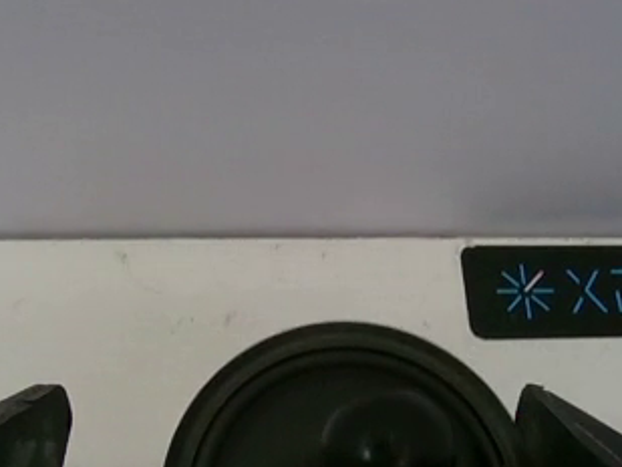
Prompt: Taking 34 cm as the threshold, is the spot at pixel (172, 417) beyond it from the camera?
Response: no

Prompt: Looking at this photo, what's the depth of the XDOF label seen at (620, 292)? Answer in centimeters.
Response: about 26.5 cm

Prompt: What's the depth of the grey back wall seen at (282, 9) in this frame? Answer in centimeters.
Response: about 18.8 cm

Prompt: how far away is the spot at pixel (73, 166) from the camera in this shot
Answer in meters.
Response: about 0.235 m

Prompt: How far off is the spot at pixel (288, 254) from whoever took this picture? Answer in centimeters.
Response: about 26.2 cm

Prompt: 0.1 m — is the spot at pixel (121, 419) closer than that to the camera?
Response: no

